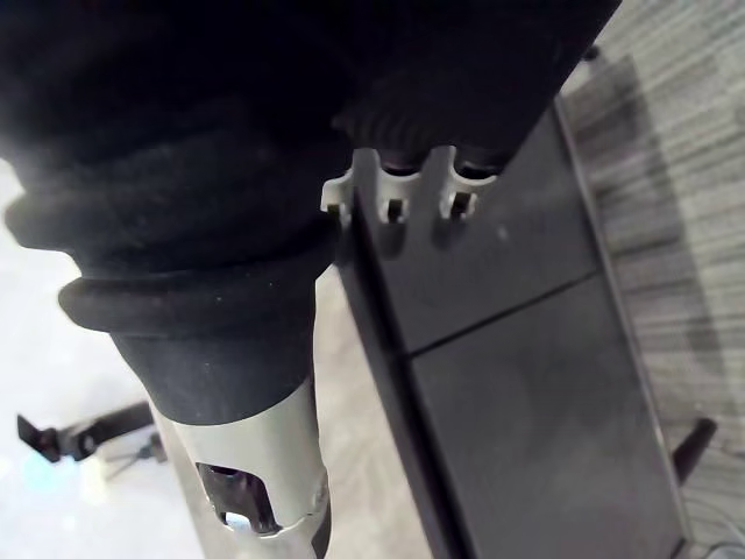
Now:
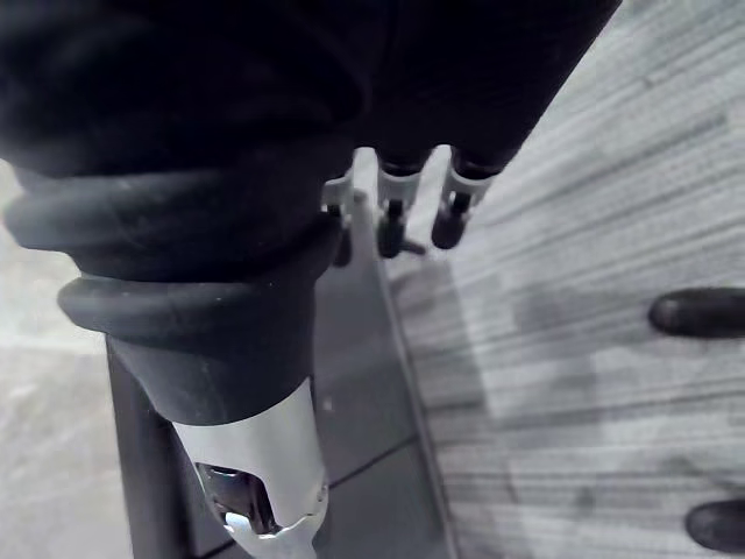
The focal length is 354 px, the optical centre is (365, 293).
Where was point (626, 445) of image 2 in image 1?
out of view
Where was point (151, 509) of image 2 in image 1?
[365, 313]
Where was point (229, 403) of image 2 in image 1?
on the gripper
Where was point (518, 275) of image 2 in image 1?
[743, 54]
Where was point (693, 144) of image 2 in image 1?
out of view
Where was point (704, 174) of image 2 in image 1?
out of view
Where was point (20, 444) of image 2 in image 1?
hidden
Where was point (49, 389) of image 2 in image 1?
hidden
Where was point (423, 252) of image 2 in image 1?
[592, 58]
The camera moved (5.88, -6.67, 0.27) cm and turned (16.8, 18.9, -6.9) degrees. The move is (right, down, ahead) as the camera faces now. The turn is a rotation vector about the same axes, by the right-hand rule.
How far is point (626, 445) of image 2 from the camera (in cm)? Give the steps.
In image 1: out of view, so can't triangulate
Depth by eye: about 55.0 cm
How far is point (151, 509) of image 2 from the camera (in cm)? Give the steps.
In image 1: (365, 313)
Lens distortion: small
Without the rotation = (365, 313) rotated by (-16.8, -18.9, 6.9) degrees = (229, 420)
Parallax in y = 420 - 509 = -89 px
Pixels from centre = 420 - 293 = 127 px
Depth = (focal length * move down - pixels from centre * move ahead) / parallax = (354 * (-6.67) - 127 * 0.27) / (-89) = (-2361.18 - 34.29) / (-89) = -2395.47 / (-89) = 26.9 cm
